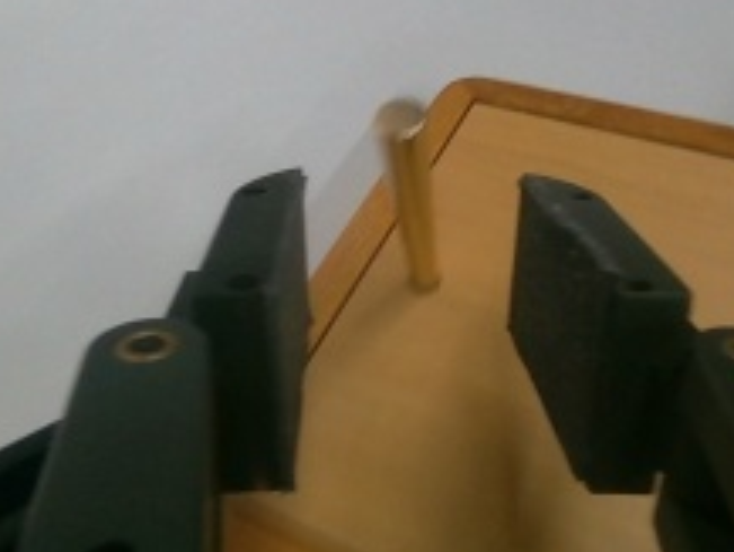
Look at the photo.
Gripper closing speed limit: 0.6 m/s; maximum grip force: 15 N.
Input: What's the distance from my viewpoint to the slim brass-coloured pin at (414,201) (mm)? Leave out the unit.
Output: 122
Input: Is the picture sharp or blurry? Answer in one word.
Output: Blurry
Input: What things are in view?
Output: Gripper fingers, a gold-coloured rod, a wooden surface
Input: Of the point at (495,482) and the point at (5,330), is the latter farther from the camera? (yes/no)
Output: yes
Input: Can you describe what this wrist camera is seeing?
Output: Two dark gripper fingers reach into view from the left and right, held apart. Between them, a thin gold-coloured rod stands upright on a light wooden surface with a raised wooden edge. The area beyond the surface is plain and pale grey.
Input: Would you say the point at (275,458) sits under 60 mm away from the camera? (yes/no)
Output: no
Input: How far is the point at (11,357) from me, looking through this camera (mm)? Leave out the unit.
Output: 138
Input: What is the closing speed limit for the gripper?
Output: The gripper's closing speed limit is 0.6 m/s.
